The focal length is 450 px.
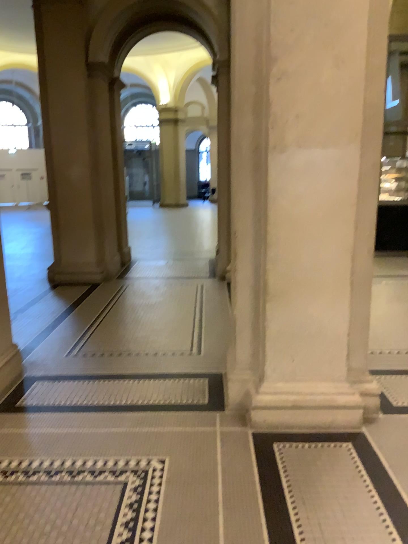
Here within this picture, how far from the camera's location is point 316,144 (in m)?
2.64

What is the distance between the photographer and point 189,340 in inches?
172

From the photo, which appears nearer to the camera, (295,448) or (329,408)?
(295,448)

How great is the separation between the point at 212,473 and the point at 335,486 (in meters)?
0.64

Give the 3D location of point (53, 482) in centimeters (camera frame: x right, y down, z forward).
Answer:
(-80, 115, 241)

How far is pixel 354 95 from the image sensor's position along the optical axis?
2.59 metres

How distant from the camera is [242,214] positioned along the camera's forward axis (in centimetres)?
281

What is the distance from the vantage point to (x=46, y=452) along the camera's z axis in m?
2.66

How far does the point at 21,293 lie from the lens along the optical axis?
4965 millimetres

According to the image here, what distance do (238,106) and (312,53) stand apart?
20.5 inches

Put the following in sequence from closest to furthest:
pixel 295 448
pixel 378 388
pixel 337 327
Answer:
pixel 295 448 → pixel 337 327 → pixel 378 388

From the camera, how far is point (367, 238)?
294 centimetres

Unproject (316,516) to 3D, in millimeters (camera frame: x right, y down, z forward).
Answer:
(535, 1180, 2131)

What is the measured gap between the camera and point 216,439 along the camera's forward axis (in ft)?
9.04

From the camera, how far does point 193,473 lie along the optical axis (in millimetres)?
2447

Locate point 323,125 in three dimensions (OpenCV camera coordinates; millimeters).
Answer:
(693, -813, 2615)

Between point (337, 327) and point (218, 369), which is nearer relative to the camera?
point (337, 327)

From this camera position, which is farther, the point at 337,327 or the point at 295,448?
the point at 337,327

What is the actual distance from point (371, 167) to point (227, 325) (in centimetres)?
235

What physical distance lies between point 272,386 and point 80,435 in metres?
1.25

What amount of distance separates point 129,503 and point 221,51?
266 centimetres

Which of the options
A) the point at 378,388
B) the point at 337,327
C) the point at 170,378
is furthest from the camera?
the point at 170,378

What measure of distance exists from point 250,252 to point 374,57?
134 cm
